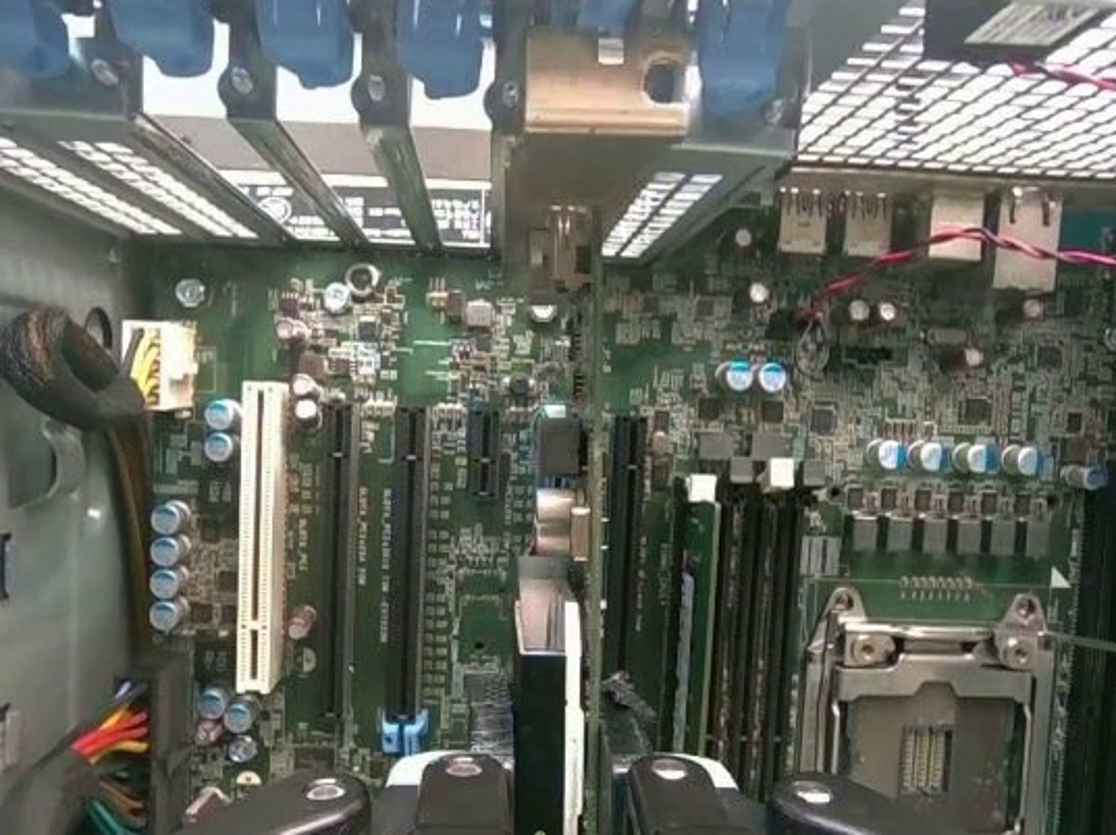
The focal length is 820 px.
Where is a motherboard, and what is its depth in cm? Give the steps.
Pixel: (851, 472)
Opposite edges: (155, 474), (1079, 544)
Size in the image = sqrt((1079 - 155)^2 + (544 - 474)^2) = 927 px
True size ≈ 27.3 cm
Depth = focal length * true size / size in the image = 820 * 27.3 / 927 = 24.1 cm
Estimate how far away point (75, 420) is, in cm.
17.6
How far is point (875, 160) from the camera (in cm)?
19.4
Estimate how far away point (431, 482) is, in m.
0.236
